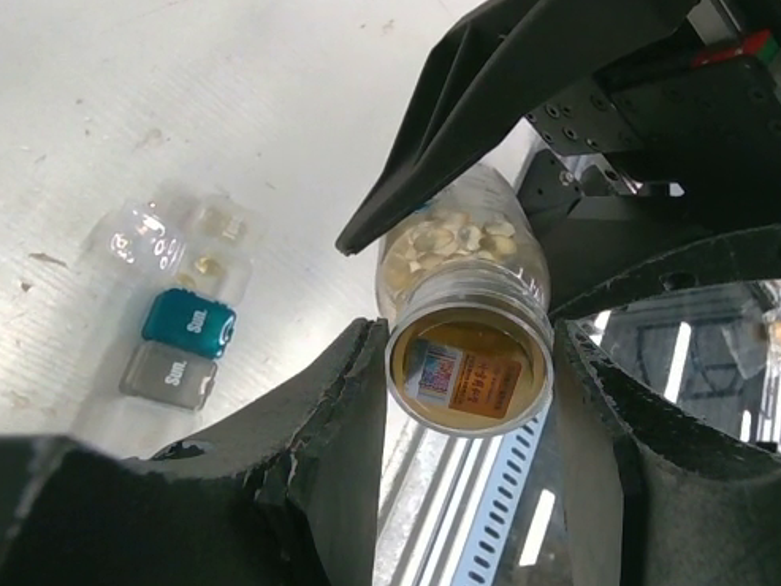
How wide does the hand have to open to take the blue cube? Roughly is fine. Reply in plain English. Side to side, the width of the blue cube is about 3cm.
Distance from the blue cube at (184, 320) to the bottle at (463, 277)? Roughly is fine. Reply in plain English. The direct distance between the bottle at (463, 277) and the blue cube at (184, 320) works out to 23cm.
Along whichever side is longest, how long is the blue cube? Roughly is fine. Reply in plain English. The longest side of the blue cube is approximately 4cm.
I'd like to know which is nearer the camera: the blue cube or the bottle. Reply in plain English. Between the blue cube and the bottle, the one that comes first in depth is the bottle.
